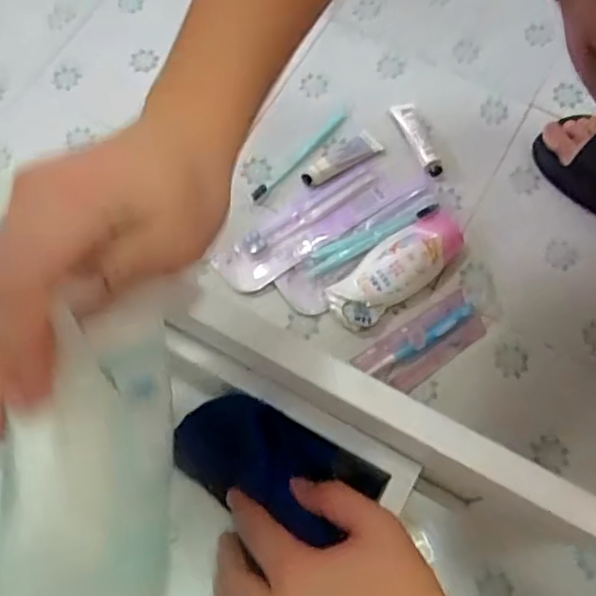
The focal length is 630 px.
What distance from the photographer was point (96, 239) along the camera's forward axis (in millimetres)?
231

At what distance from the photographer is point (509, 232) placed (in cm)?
74.0

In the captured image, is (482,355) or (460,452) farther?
(482,355)

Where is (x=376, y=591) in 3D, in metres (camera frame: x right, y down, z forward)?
(0.041, 0.152, 0.328)

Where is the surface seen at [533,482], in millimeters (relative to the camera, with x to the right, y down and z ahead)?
(118, 93, 318)

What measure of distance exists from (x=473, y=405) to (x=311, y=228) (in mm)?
270

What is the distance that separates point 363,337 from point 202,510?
32.7 centimetres

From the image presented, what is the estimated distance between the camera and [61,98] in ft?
2.71

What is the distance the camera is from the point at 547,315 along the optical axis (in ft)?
2.35

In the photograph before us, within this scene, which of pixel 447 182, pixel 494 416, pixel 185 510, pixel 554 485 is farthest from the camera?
pixel 447 182

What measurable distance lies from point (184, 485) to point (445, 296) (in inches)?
16.30

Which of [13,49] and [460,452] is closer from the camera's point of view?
[460,452]

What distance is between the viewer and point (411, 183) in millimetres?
768

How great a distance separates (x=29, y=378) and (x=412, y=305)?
0.55 m

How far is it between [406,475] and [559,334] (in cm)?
42.0

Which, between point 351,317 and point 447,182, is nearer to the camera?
point 351,317

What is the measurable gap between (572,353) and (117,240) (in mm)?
602

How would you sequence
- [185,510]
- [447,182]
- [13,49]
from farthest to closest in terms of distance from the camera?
[13,49] → [447,182] → [185,510]

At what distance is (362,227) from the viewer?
73.6 cm

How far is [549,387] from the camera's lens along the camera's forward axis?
690mm

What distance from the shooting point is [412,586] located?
0.33 metres

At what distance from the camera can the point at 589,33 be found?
0.42 m

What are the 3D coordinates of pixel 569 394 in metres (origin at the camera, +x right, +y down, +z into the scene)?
(0.294, 0.105, 0.687)
